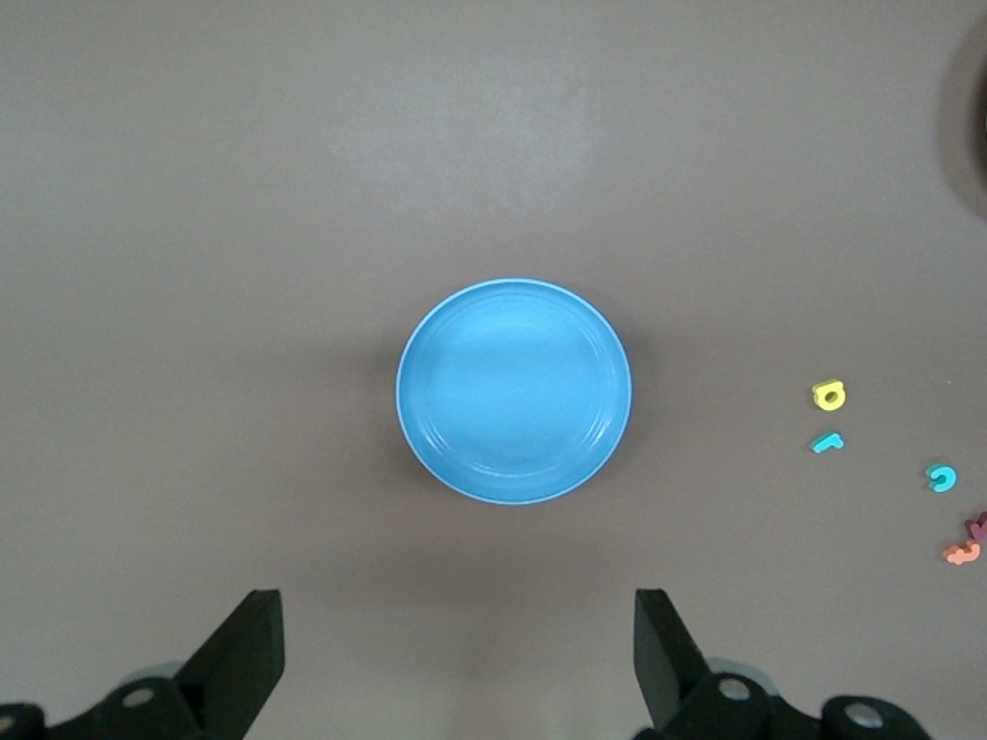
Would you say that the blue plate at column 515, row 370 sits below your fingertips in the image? no
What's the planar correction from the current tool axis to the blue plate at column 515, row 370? 2.5 cm right and 3.6 cm up
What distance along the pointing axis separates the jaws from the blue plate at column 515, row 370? 35.9 cm
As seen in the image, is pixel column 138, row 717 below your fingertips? yes
